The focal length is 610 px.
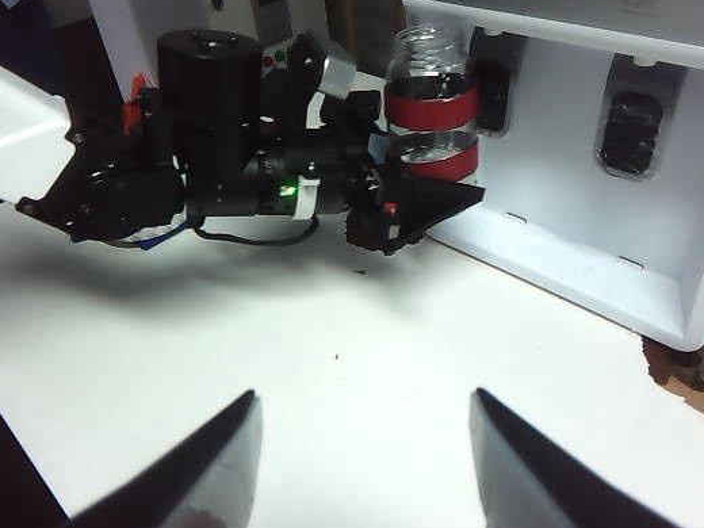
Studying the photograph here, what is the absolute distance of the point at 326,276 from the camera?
0.540 metres

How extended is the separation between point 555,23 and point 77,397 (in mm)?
418

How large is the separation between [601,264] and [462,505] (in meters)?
0.224

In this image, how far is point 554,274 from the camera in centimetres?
48.5

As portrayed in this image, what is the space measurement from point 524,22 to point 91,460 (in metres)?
0.399

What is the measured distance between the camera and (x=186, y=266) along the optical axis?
0.573 m

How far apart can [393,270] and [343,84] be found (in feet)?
0.653

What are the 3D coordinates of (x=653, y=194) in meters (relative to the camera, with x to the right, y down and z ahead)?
(0.205, -0.048, 0.419)

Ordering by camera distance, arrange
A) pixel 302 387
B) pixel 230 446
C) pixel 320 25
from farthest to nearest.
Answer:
pixel 320 25 → pixel 302 387 → pixel 230 446

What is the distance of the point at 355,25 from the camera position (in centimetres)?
228.4

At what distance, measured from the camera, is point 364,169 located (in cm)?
39.9

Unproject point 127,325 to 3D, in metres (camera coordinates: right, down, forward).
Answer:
(-0.188, 0.051, 0.520)

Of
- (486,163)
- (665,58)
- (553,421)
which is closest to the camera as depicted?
(665,58)

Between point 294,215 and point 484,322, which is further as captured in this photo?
point 484,322

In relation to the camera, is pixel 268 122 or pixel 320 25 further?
pixel 320 25

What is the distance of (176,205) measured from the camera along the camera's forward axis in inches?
15.62

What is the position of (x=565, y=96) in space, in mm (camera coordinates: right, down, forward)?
(145, -114, 416)

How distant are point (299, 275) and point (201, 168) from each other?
0.600ft

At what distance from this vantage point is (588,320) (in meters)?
0.469

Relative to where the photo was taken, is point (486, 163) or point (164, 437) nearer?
point (164, 437)

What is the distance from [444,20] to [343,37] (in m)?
1.966

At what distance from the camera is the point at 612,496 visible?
8.2cm

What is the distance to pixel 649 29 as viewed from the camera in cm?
31.8
